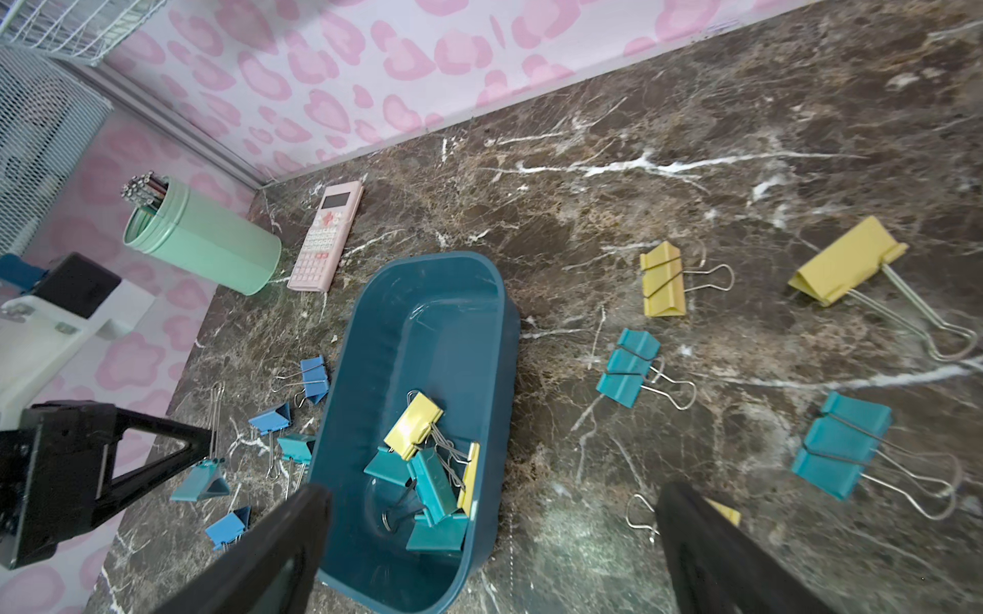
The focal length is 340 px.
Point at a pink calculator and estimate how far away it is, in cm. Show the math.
Pixel: (319, 257)
Edge pixels: (306, 290), (346, 183)
Apparent size = √((346 − 306)² + (290 − 183)²) = 114 px
Real size ≈ 16.3 cm
Depth = focal length × real size / apparent size = 340 × 16.3 / 114 = 48.6 cm
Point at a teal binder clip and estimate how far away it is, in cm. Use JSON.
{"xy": [845, 438], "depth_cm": 18.8}
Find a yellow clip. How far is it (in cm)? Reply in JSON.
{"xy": [848, 263], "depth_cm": 21.2}
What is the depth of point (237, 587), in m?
0.063
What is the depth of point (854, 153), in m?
0.243
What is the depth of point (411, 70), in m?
0.460
